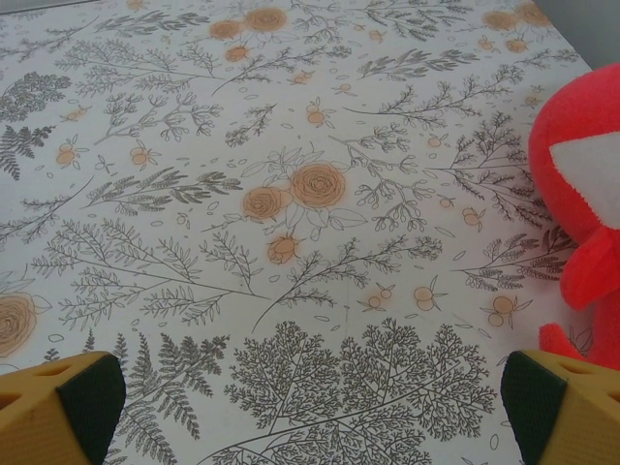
By my estimate, the red plush at pixel x=586, y=203 is 7.9 inches from the camera.
Measured from the camera, the spot at pixel x=219, y=293 is 9.3 inches away.
Between the spot at pixel x=261, y=114 and the spot at pixel x=521, y=323, the greater distance from the camera belongs to the spot at pixel x=261, y=114.
The picture puts the spot at pixel x=259, y=298 at a depth of 9.2 inches.
